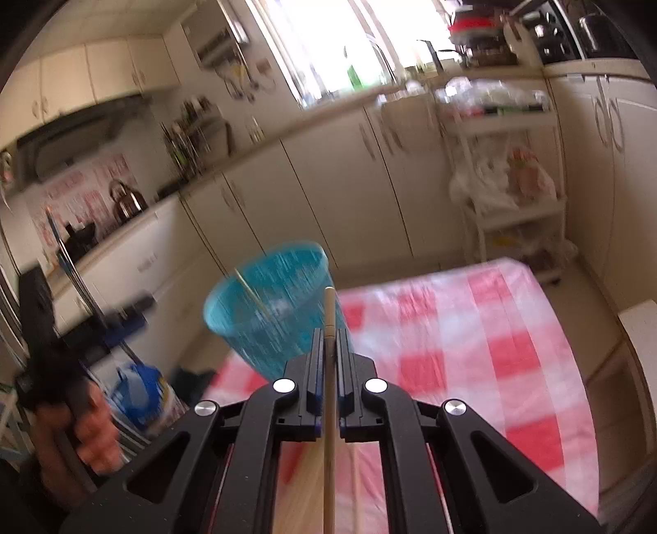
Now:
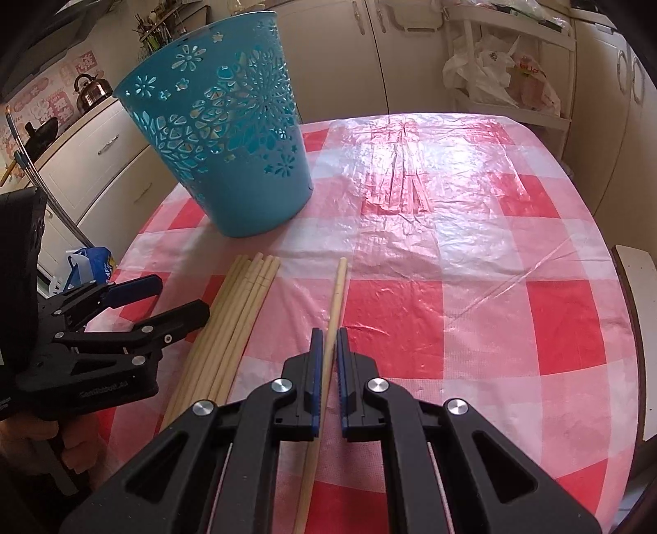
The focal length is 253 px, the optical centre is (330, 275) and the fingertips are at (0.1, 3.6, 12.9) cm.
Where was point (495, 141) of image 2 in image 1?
[497, 299]
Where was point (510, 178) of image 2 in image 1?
[505, 341]
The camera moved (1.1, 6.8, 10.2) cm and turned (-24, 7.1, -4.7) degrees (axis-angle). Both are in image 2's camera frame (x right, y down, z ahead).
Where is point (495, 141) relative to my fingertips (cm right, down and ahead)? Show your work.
Same point in image 1: (497, 299)
Lens distortion: too large to triangulate
Depth by eye ≈ 20.1 cm
Right of the camera ≈ 17.9 cm
Down from the camera ≈ -14.4 cm
From the fingertips = (right, down, depth) - fingertips = (17.9, -14.4, 20.1) - (0.1, 3.6, 12.9) = (17.8, -18.0, 7.2) cm
If I closed now, would that point be between the fingertips? no
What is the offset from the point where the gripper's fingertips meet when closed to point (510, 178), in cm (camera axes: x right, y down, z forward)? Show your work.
Same point in image 1: (505, 341)
Lens distortion: too large to triangulate
Depth by eye ≈ 16.7 cm
Right of the camera ≈ 15.7 cm
Down from the camera ≈ -8.4 cm
From the fingertips = (right, down, depth) - fingertips = (15.7, -8.4, 16.7) - (0.1, 3.6, 12.9) = (15.6, -12.0, 3.8) cm
If I closed now, would that point be between the fingertips? no
